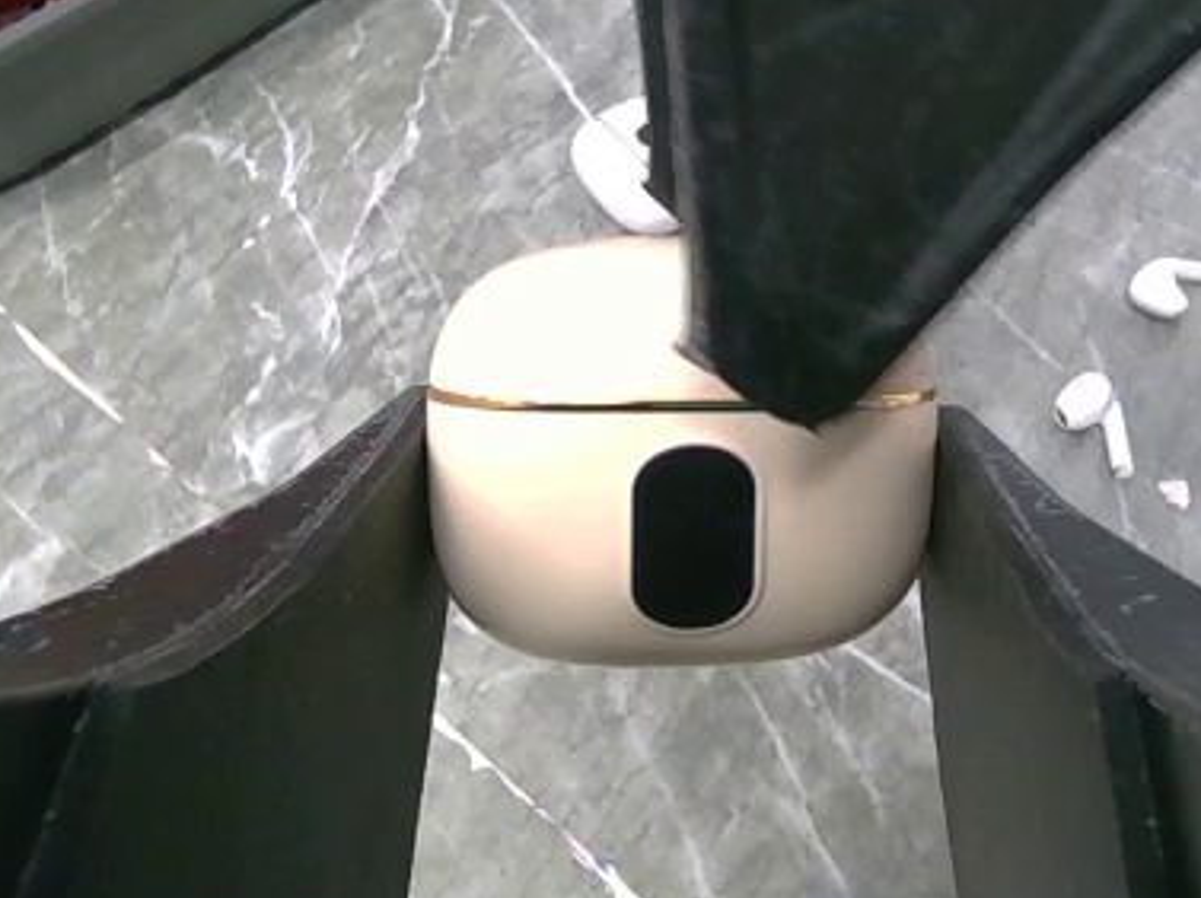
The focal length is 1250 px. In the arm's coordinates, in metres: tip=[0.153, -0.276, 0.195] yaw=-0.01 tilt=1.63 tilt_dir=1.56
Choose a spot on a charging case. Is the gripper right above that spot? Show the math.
Charging case: at (622, 514)
Going straight down, the gripper lands at: (701, 430)
Gap right in the image ≈ -0.006 m
Gap up in the image ≈ -0.023 m
Image right, in the arm's axes = (cos(yaw), sin(yaw)) = (cos(-0.01), sin(-0.01)) = (1.000, -0.010)
Image up, in the arm's axes = (-sin(yaw), cos(yaw)) = (0.010, 1.000)
Move = gap right * image right + gap up * image up = -0.006 * (1.000, -0.010) + (-0.023) * (0.010, 1.000) = (-0.006, -0.023) m
New position = tip + move = (0.153, -0.276) + (-0.006, -0.023) = (0.147, -0.299) m
Distance to move = sqrt((-0.006)^2 + (-0.023)^2) = 0.024 m
Lined up (within 0.02 m)? 0.024 >= 0.02, so no
